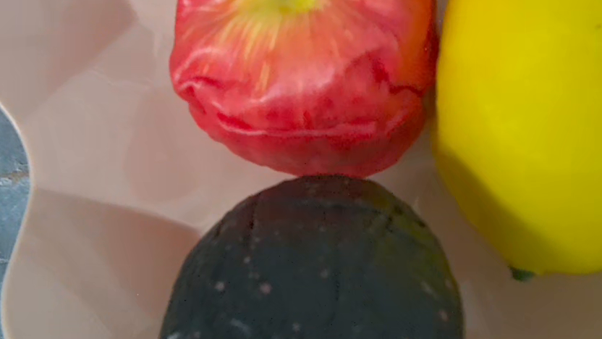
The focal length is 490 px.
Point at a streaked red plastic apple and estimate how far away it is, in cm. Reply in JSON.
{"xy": [305, 20], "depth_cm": 9.8}
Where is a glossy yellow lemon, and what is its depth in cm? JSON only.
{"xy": [598, 56], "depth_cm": 8.8}
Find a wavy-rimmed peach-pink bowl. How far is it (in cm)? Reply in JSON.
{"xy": [81, 274], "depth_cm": 13.3}
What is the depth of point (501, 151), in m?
0.098
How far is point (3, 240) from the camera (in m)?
0.209
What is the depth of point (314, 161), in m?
0.114
